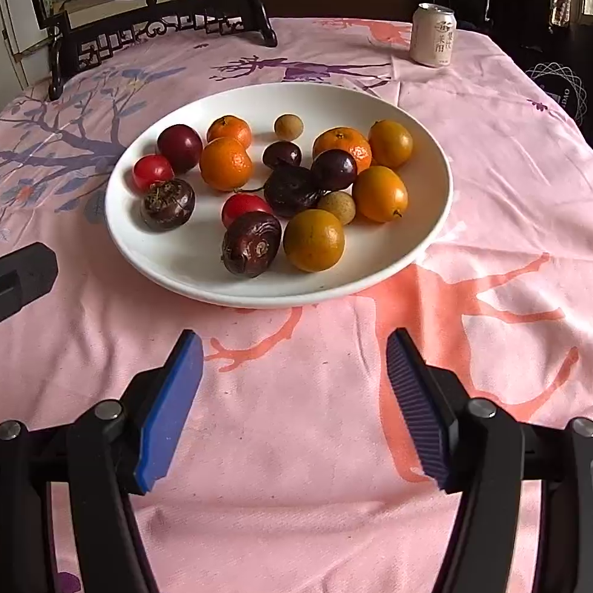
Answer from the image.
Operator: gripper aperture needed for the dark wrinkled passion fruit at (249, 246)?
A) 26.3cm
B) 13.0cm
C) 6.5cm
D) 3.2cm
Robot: D)
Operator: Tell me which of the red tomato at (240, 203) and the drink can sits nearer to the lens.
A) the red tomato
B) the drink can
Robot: A)
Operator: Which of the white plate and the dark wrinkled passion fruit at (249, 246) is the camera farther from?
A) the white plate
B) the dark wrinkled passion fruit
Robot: A)
